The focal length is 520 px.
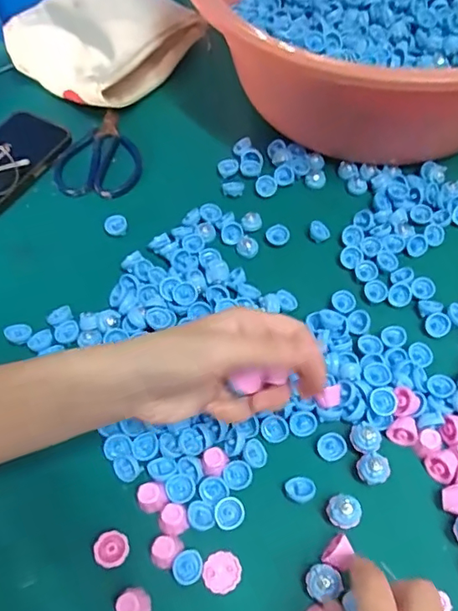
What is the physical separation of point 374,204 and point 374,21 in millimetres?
193

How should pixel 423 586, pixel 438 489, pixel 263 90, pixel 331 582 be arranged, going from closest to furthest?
pixel 423 586 < pixel 331 582 < pixel 438 489 < pixel 263 90

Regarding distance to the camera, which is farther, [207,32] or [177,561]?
[207,32]

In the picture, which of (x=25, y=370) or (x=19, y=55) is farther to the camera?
(x=19, y=55)

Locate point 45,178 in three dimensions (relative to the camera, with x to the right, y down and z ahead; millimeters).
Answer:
(-173, -119, 523)

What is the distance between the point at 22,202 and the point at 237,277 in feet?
0.735

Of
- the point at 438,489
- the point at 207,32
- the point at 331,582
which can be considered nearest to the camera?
the point at 331,582

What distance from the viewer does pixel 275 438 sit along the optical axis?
1.178ft

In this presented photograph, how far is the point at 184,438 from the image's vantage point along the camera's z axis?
0.358 m

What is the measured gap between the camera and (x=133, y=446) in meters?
0.362

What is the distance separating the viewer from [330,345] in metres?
0.384

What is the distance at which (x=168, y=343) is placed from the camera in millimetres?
287

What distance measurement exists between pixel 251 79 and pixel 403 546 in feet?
1.283

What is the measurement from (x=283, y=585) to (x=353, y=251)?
0.263m

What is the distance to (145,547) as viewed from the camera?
33.1 centimetres

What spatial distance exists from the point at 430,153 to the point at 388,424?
0.886 ft

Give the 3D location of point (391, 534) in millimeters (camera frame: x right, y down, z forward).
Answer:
(106, 150, 324)

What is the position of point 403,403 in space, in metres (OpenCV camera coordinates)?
(0.122, 0.069, 0.350)

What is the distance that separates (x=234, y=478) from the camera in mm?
344

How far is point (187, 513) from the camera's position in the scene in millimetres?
333

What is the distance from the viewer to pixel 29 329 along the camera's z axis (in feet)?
1.384

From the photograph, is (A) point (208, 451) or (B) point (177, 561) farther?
(A) point (208, 451)

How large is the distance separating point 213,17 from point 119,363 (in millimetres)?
313
